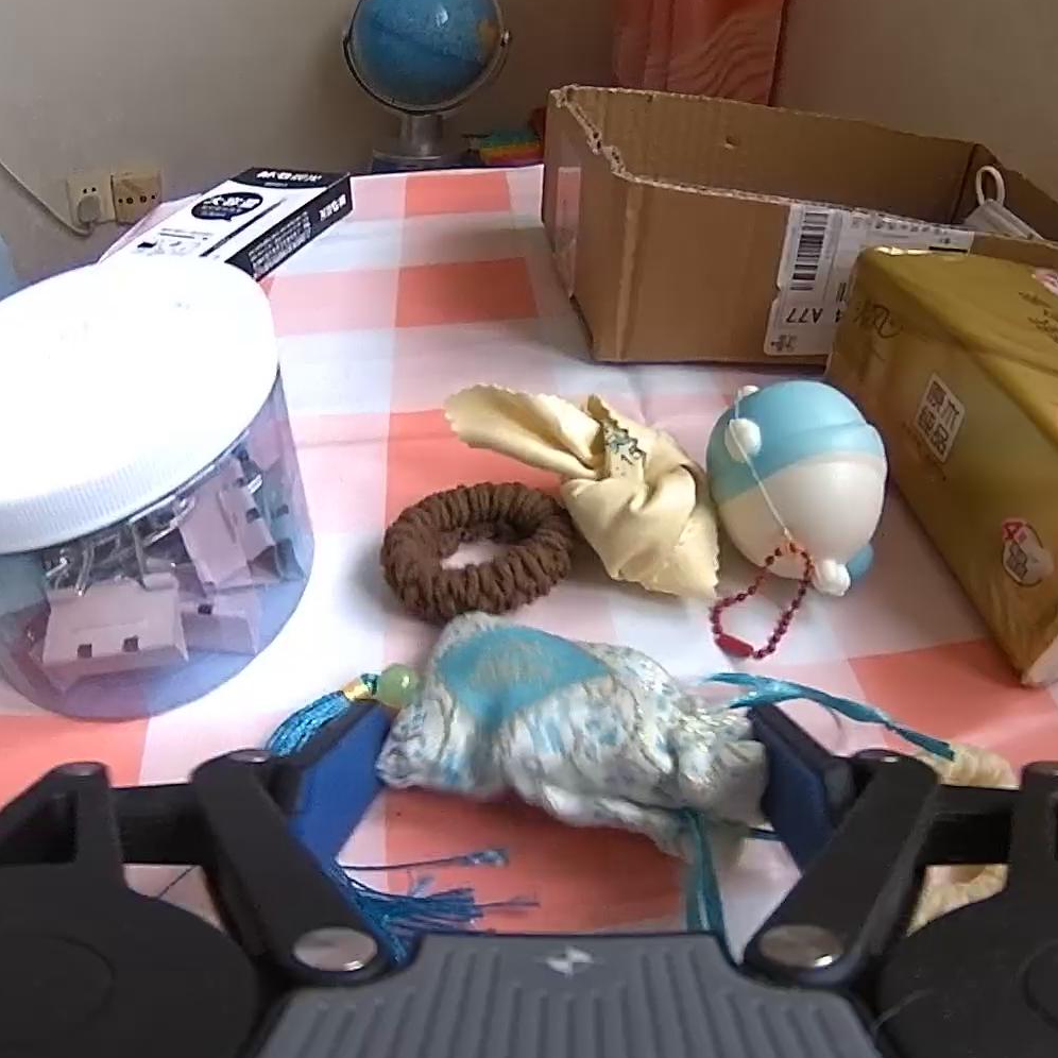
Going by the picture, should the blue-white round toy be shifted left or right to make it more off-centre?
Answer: right
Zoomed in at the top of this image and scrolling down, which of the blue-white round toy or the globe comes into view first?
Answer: the globe
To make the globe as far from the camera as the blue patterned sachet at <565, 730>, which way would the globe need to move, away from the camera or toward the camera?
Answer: toward the camera
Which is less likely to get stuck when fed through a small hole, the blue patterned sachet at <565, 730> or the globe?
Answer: the blue patterned sachet
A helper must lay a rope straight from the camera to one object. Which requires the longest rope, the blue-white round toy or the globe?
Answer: the globe
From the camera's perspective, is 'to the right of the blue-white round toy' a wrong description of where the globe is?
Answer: yes
